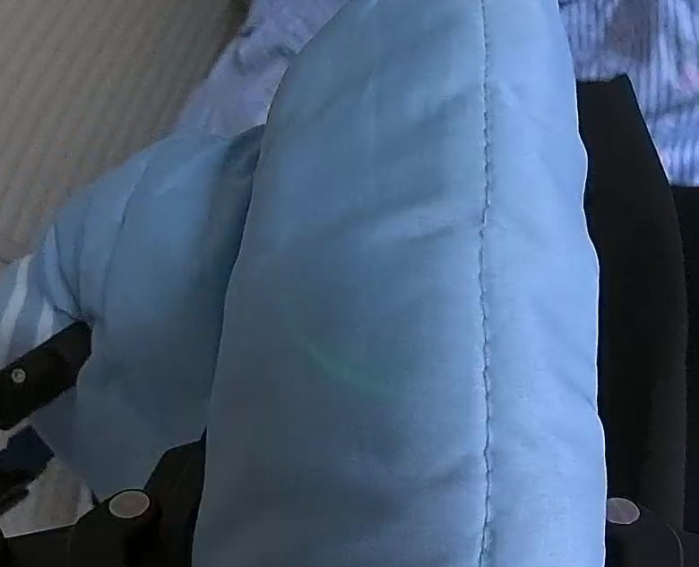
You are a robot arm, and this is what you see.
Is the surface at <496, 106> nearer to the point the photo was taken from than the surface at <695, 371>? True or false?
True

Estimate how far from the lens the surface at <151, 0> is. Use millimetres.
1071 mm or so.

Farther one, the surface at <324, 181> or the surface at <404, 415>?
The surface at <324, 181>, I'd say.

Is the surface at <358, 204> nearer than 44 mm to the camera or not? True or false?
False

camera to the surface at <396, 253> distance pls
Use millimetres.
Close to 80 mm.

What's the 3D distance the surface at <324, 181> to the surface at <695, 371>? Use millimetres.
Roughly 149 mm.

